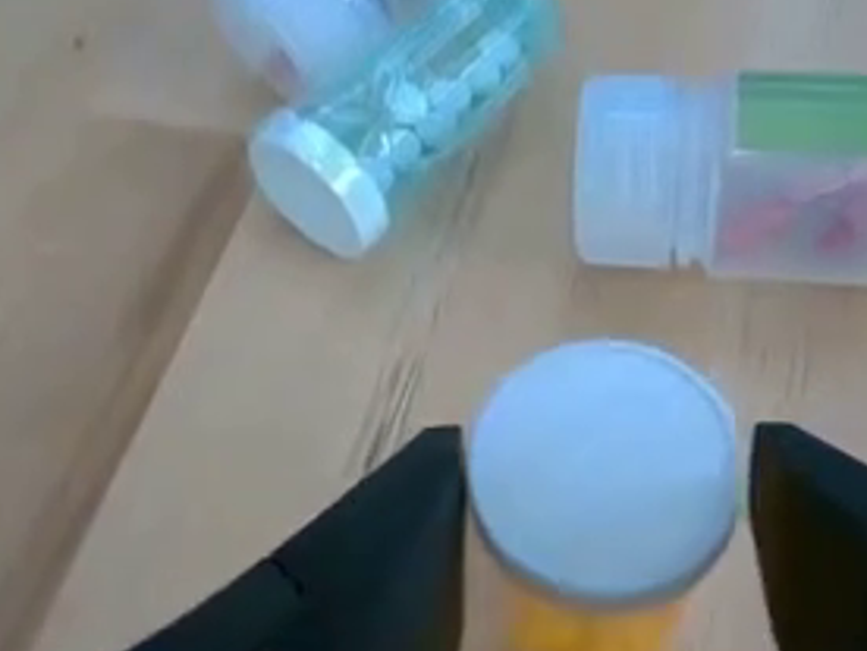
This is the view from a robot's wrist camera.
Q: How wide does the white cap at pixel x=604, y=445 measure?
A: 2.4 cm
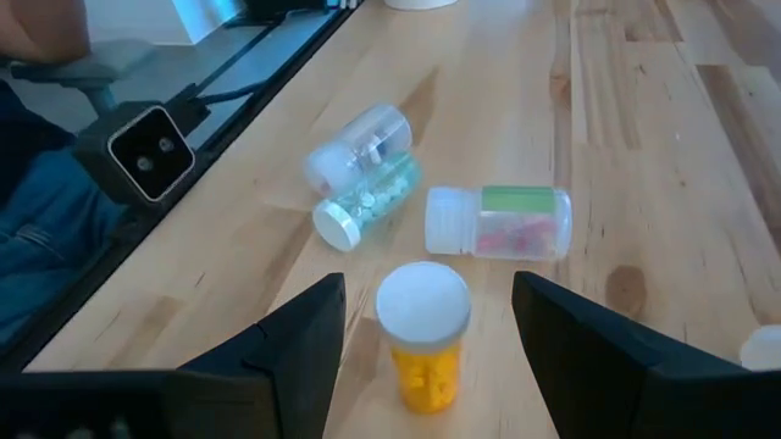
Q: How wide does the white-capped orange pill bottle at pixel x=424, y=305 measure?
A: 2.1 cm
